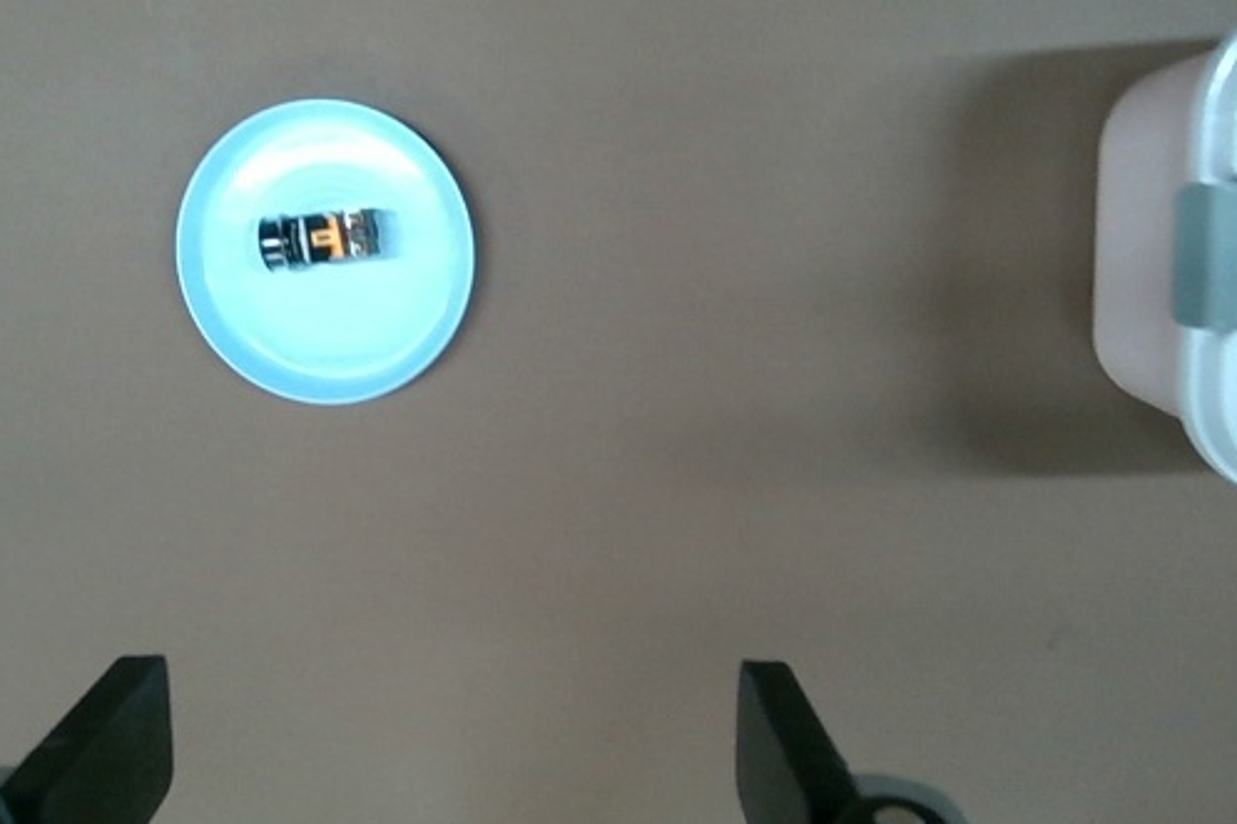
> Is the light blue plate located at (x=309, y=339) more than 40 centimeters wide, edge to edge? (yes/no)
No
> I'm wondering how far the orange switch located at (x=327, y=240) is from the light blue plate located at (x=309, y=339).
Approximately 7.3 centimeters
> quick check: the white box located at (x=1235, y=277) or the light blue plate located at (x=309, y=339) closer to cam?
The white box
